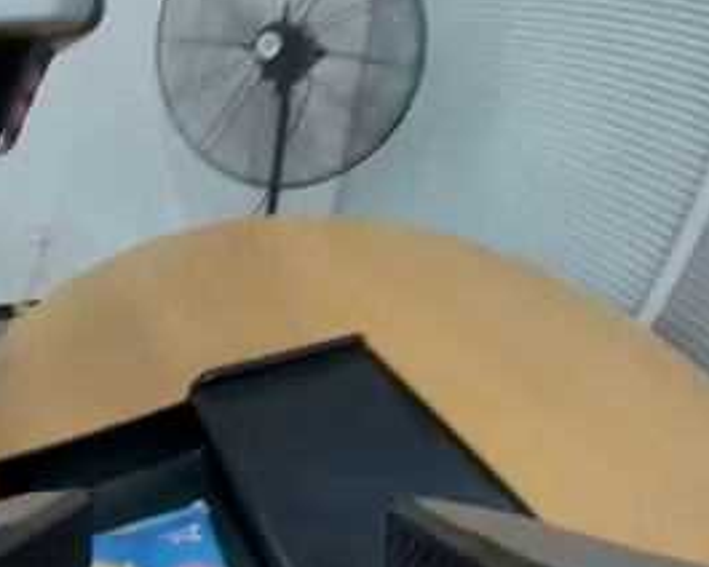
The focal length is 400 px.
Question: Is the desk seen at (x=568, y=357) more distant from the camera than 80 cm?
Answer: no

Question: I need to know: is the spot at pixel (x=167, y=306) over 27 cm from the camera?
Answer: yes

Question: Let me know whether the spot at pixel (x=541, y=381) is farther from the camera than 68 cm.
Answer: no

Question: Give me the depth of the spot at pixel (x=587, y=399). (Unit: centimetres)
Answer: around 45.4 cm

